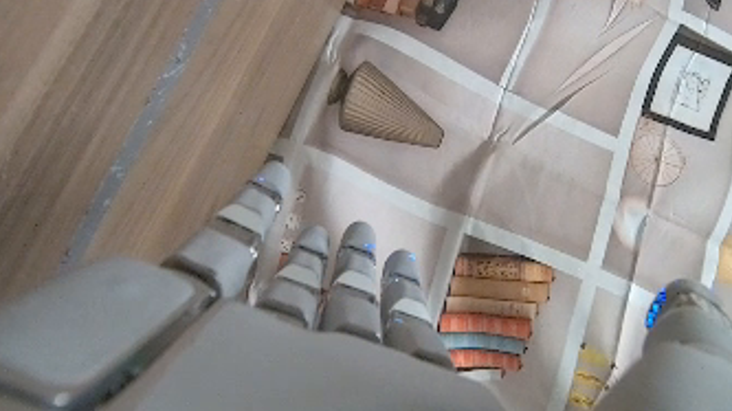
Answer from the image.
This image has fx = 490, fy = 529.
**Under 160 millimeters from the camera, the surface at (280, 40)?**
no

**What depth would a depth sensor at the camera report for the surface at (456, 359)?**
530 millimeters

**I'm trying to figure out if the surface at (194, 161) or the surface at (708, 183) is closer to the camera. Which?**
the surface at (194, 161)

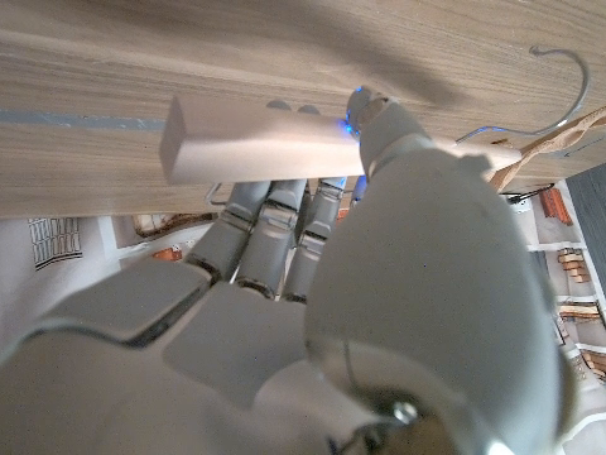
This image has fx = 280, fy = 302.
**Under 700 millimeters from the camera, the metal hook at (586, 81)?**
yes

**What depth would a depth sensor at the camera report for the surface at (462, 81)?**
299 millimeters

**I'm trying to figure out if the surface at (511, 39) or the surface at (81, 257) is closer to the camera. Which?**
the surface at (511, 39)

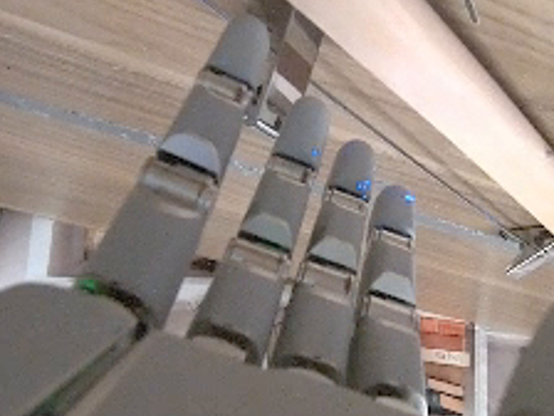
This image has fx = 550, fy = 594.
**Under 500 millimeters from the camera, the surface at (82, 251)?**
no

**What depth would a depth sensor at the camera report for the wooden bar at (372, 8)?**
173 millimeters

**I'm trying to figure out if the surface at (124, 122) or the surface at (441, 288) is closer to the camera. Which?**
the surface at (124, 122)

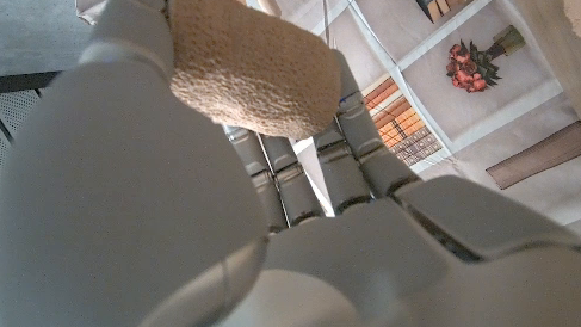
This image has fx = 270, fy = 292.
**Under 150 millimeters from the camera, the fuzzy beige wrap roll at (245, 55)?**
yes

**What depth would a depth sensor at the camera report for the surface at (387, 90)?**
570 millimeters

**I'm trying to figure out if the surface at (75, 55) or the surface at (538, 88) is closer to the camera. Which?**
the surface at (538, 88)

